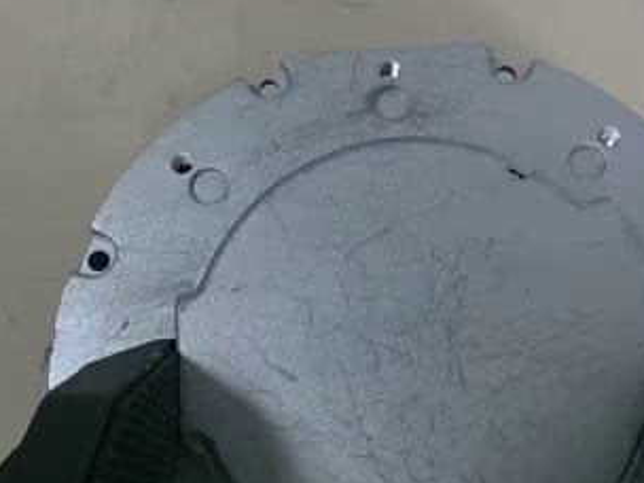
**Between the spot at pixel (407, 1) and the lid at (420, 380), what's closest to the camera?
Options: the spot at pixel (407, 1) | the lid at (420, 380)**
the lid at (420, 380)

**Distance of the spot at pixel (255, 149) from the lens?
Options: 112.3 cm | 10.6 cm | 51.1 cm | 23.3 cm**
10.6 cm

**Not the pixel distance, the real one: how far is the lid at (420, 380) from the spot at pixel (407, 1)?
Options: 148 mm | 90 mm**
90 mm

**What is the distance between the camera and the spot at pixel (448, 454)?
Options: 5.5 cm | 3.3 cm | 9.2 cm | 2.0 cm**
9.2 cm

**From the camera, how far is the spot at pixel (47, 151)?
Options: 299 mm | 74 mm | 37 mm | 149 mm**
149 mm

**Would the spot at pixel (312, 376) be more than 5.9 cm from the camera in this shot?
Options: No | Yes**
Yes

